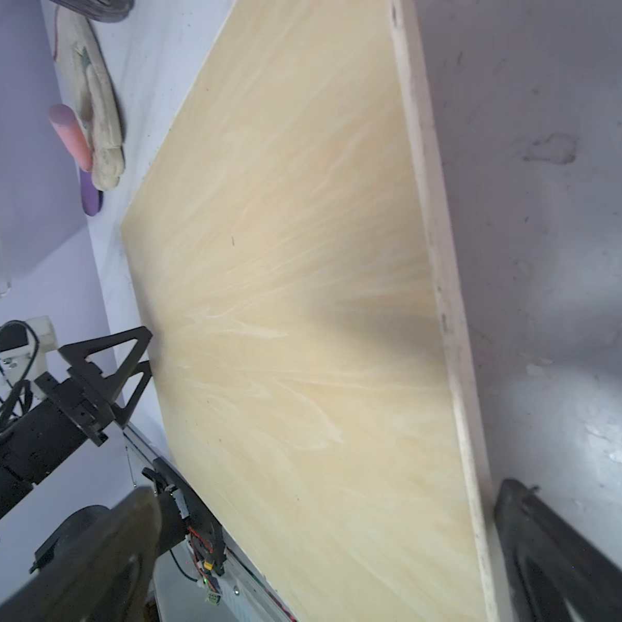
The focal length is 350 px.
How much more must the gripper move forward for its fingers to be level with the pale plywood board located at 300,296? about 6.9 centimeters
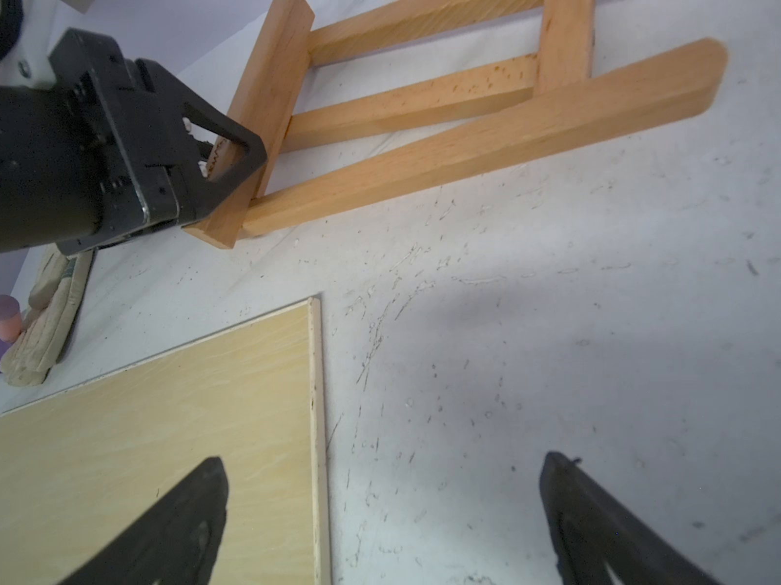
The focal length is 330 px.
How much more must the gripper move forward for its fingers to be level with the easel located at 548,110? about 8.2 centimeters
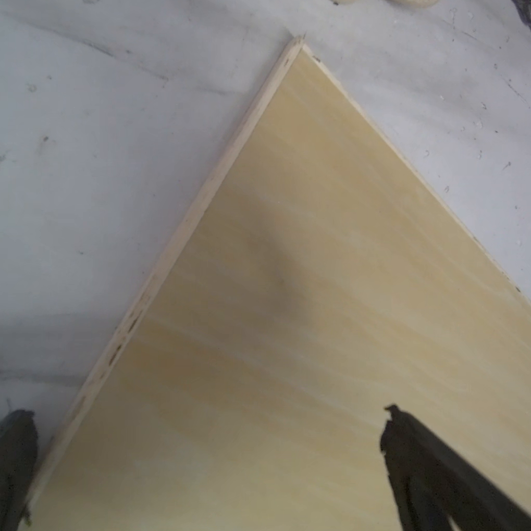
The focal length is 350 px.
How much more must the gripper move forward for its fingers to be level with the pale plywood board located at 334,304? about 4.9 centimeters
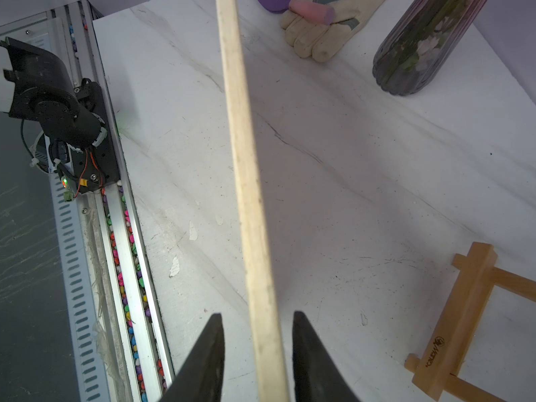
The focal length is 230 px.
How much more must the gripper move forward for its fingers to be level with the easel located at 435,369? about 9.1 centimeters
